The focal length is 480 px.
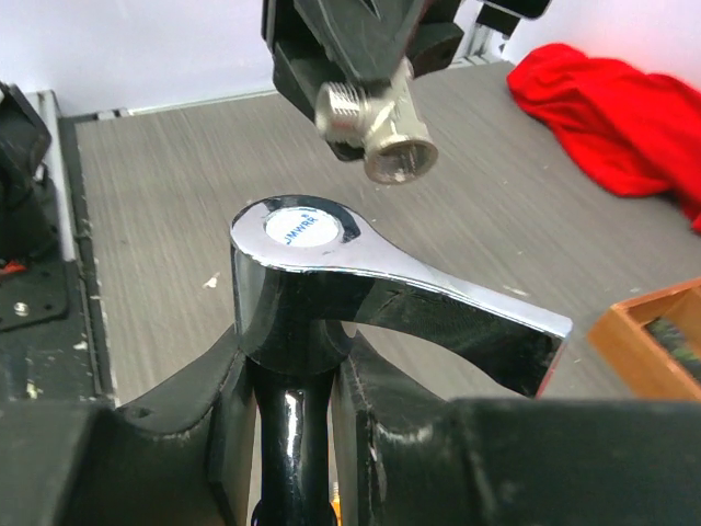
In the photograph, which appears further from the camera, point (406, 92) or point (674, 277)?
point (674, 277)

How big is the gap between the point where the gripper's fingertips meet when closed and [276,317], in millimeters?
58

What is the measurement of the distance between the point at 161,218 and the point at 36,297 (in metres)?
0.14

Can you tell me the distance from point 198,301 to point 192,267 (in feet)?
0.14

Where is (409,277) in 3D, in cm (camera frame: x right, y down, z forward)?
(1.0, 0.3, 8.5)

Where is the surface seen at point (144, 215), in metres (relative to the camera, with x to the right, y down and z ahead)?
(-0.220, -0.051, 0.484)

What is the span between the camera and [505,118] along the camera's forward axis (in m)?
0.71

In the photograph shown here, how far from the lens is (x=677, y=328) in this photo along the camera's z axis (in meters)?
0.45

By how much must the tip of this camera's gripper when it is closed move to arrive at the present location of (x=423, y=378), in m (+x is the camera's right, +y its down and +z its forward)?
(0.077, 0.075, 0.248)

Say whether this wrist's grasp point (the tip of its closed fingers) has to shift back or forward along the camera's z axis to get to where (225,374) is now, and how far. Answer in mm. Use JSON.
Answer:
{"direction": "back", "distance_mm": 55}

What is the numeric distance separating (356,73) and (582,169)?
1.849ft

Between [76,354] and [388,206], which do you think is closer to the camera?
[76,354]

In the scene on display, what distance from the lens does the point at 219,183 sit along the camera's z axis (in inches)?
21.03

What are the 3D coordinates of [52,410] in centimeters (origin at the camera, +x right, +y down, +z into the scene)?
(-2.1, 1.1, 3.2)

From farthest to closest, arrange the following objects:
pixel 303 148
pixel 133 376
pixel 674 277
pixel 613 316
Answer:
pixel 303 148
pixel 674 277
pixel 613 316
pixel 133 376

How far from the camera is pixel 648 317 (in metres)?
0.45

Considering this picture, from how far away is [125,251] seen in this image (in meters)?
0.45

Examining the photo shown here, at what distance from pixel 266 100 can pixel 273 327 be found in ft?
2.09

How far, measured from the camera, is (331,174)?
1.865ft

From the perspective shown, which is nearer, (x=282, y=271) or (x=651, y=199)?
(x=282, y=271)

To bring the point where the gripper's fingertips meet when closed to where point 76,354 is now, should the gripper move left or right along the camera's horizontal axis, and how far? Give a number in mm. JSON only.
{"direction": "left", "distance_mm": 206}

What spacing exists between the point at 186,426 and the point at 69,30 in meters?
0.71

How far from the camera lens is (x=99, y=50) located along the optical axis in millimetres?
617

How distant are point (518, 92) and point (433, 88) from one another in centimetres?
12.3

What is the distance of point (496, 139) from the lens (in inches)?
26.12

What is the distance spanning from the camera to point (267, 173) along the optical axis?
1.827ft

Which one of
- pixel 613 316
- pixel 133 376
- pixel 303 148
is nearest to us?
pixel 133 376
